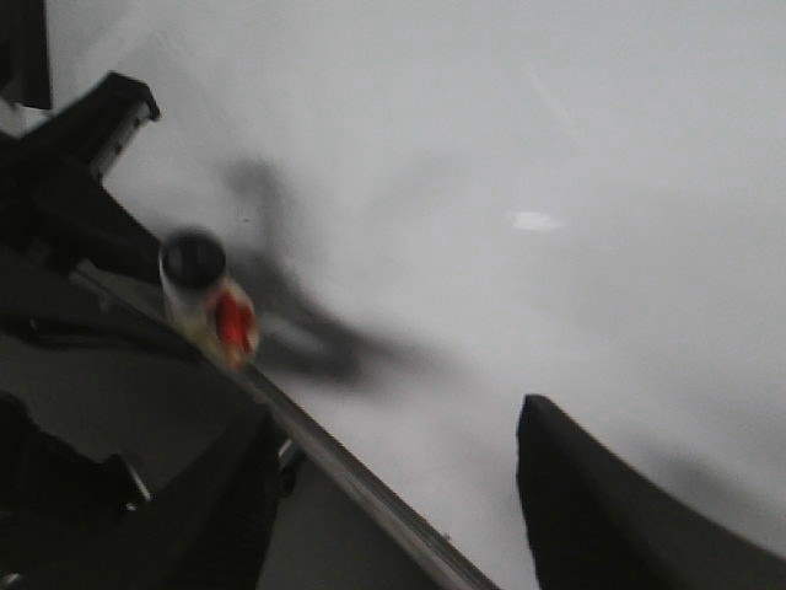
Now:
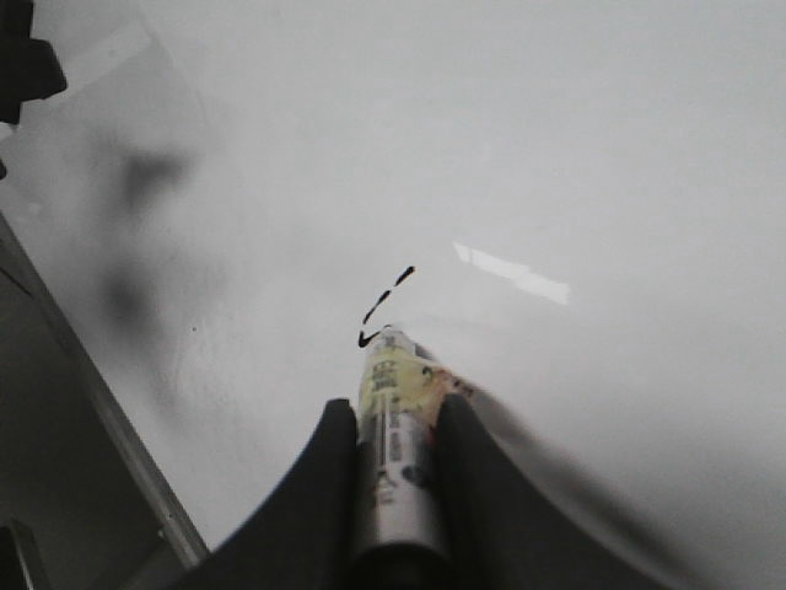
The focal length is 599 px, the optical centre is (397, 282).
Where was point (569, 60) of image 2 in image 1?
out of view
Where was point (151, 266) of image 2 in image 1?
[197, 182]
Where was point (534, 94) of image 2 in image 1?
out of view
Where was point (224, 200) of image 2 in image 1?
[250, 96]
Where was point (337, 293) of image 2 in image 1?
[357, 132]
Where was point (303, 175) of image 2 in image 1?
[314, 43]
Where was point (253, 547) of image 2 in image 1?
on the gripper
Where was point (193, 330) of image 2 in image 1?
[243, 220]
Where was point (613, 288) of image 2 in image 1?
[573, 27]
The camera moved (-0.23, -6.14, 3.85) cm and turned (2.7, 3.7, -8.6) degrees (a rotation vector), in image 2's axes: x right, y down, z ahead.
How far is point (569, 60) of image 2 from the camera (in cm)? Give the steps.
Match in image 1: out of view, so can't triangulate
Depth ≈ 16.3 cm
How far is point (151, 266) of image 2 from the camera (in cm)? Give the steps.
Match in image 1: (197, 182)
Lens distortion: small
With the camera's turn undone = (197, 182) rotated by (-2.7, -3.7, 8.6) degrees = (170, 177)
Shift in y = 177 - 266 = -89 px
Pixels from centre = 177 - 282 = -105 px
Depth = (focal length * move down - pixels from centre * move ahead) / shift = (599 * (-6.14) - (-105) * 3.85) / (-89) = (-3677.86 - (-404.25)) / (-89) = -3273.61 / (-89) = 36.8 cm
